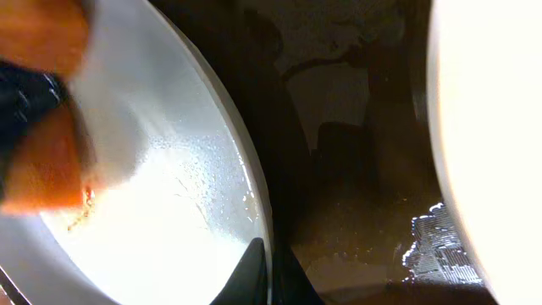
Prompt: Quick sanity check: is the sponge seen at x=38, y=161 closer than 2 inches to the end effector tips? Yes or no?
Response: no

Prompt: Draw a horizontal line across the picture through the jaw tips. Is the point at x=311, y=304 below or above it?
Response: below

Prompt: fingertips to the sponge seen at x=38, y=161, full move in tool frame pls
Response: left 3.8 inches / up 0.8 inches / forward 1.1 inches

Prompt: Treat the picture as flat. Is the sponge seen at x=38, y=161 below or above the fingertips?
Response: above

